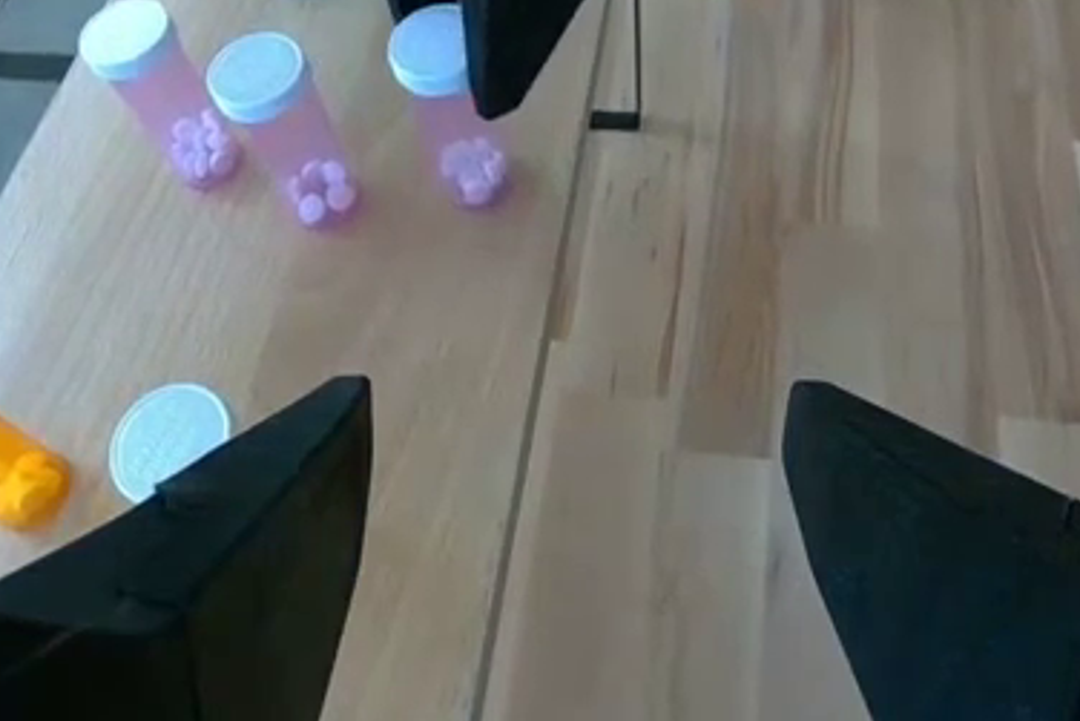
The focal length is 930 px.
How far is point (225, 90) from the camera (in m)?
0.25
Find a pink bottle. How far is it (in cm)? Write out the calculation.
Pixel: (133, 53)
Edges: (109, 6), (207, 188)
Apparent size = √((207 - 109)² + (188 - 6)²) = 207 px
Actual size ≈ 6.3 cm
Distance from the camera = focal length × actual size / apparent size = 930 × 6.3 / 207 = 28.3 cm
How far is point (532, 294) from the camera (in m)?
0.27
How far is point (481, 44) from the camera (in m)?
0.23
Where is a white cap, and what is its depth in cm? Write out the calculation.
Pixel: (176, 423)
Edges: (112, 471), (216, 395)
Apparent size = √((216 - 112)² + (471 - 395)²) = 129 px
Actual size ≈ 2.6 cm
Distance from the camera = focal length × actual size / apparent size = 930 × 2.6 / 129 = 18.7 cm
